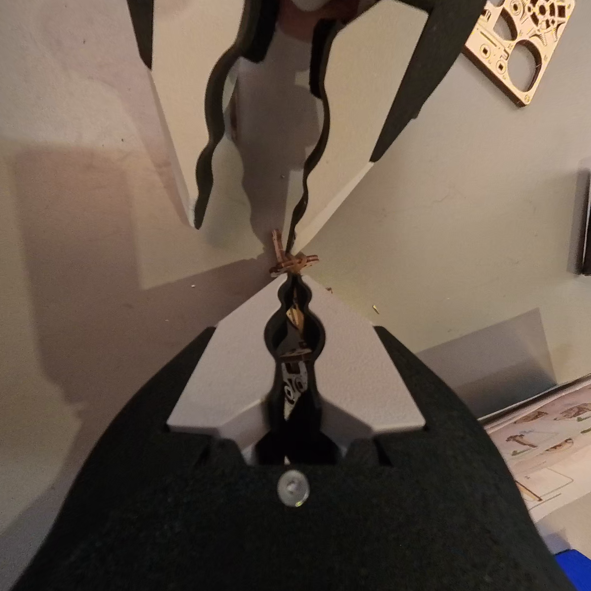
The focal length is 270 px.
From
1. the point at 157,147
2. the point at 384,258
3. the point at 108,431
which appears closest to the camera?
the point at 108,431

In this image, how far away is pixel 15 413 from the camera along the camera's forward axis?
0.142 meters

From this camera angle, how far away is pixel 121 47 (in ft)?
0.471

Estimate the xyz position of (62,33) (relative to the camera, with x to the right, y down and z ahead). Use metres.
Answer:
(-0.115, -0.129, 0.137)

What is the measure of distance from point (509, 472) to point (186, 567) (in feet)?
0.207

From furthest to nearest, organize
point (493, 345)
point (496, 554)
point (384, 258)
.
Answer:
point (493, 345) → point (384, 258) → point (496, 554)

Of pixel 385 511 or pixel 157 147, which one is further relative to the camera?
pixel 157 147

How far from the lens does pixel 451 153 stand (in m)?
0.198

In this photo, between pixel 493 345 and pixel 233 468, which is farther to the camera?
pixel 493 345

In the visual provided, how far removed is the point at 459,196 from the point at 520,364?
0.156 meters

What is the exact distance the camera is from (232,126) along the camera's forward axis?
0.524 feet

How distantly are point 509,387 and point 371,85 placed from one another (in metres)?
0.260

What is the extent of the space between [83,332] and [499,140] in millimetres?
313

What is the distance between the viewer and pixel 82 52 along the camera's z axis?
0.140 metres

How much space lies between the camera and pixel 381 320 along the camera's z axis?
193mm

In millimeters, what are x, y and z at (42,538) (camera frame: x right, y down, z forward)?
(-142, 137, 148)

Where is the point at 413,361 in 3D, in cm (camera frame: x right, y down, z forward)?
(3.6, 2.0, 8.1)

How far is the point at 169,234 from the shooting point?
0.155 metres

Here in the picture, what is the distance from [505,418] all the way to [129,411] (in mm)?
235

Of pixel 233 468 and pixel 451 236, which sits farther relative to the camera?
pixel 451 236

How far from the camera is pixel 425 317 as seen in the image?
0.663ft

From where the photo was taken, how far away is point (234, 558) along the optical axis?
0.040 meters

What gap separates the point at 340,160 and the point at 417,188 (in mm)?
115
